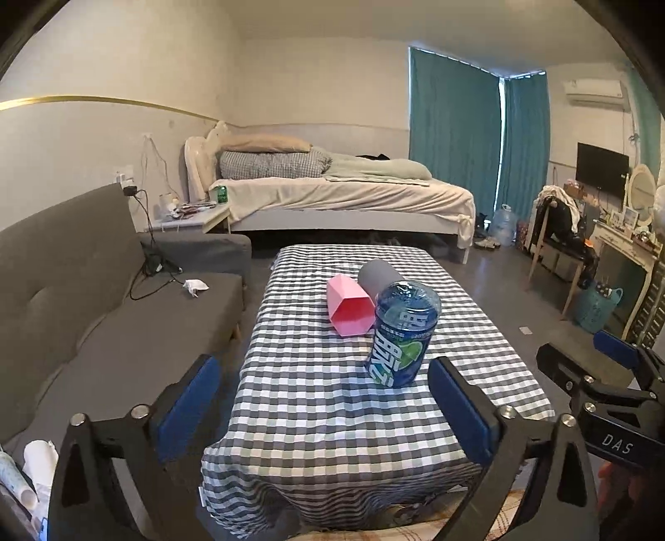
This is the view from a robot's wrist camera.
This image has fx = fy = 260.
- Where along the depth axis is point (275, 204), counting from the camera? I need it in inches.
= 65
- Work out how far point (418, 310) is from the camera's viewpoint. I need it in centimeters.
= 23
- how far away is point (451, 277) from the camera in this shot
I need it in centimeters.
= 53
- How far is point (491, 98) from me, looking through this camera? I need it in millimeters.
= 2343
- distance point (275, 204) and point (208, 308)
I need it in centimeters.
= 109
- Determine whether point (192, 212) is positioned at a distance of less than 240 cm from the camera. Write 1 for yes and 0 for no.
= 1
